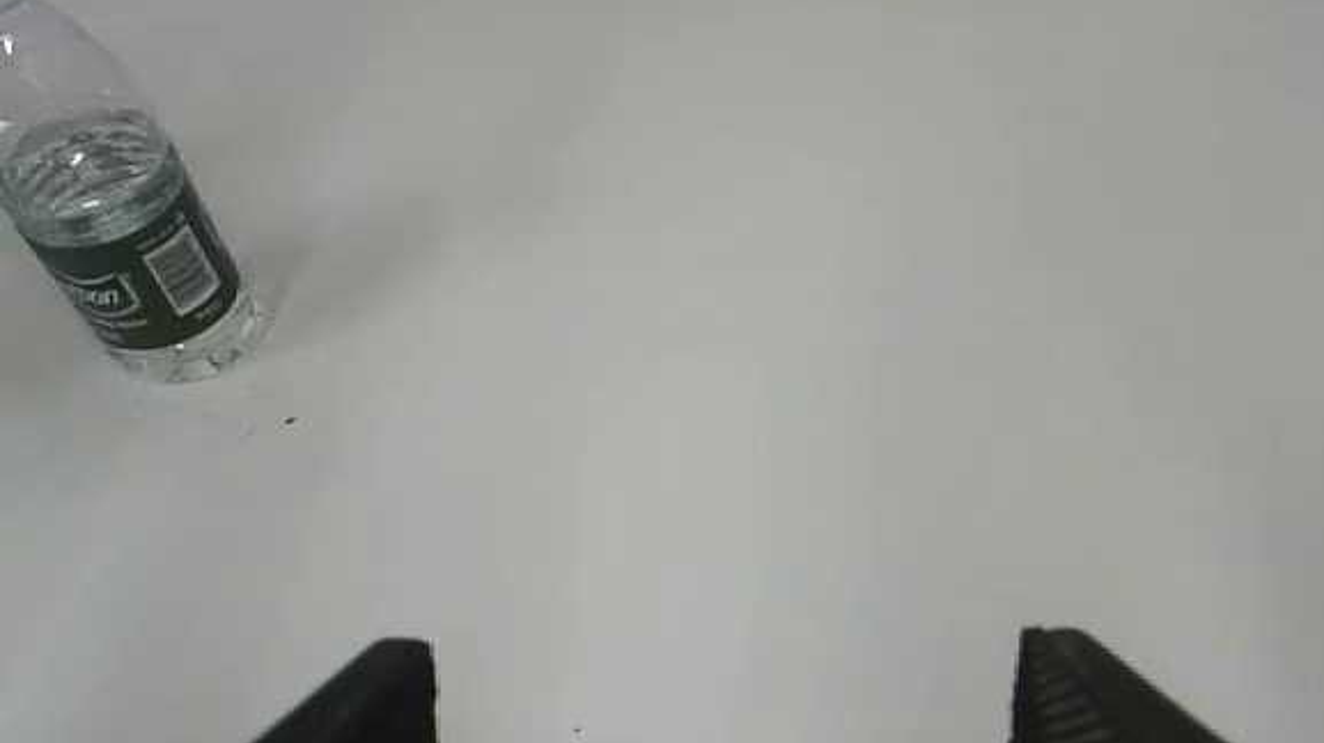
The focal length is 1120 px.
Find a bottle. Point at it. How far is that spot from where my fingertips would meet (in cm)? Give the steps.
Where the fingertips would meet: pixel (728, 722), depth ≈ 12.1 cm
Bottle: pixel (125, 219), depth ≈ 39.5 cm
Forward = object depth - fingertip depth = 39.5 - 12.1 = 27.4 cm
Right of the fingertips ≈ -21.3 cm
Down from the fingertips ≈ -11.8 cm
Distance = √(forward² + right² + down²) = √(27.4² + (-21.3)² + (-11.8)²) = 36.7 cm
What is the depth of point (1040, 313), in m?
0.470
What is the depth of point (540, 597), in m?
0.396
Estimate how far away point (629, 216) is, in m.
0.510
